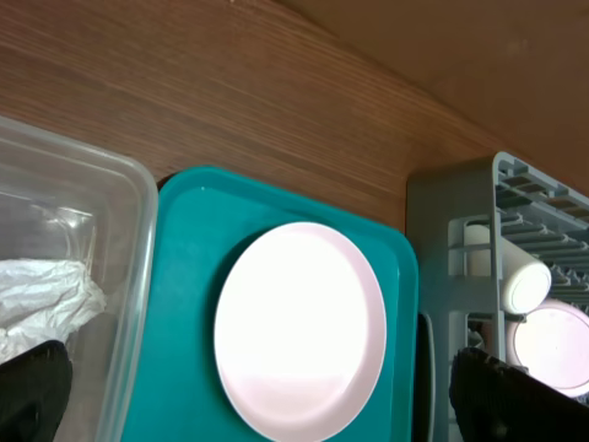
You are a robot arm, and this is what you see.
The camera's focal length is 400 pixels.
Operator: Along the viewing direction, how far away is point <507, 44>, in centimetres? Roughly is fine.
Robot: 45 centimetres
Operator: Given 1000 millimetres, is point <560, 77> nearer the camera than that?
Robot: Yes
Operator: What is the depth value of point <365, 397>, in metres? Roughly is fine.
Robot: 0.38 metres
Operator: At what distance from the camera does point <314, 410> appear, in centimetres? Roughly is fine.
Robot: 36 centimetres
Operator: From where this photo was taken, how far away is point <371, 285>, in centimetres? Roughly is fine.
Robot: 41 centimetres
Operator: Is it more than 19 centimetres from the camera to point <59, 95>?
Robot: Yes
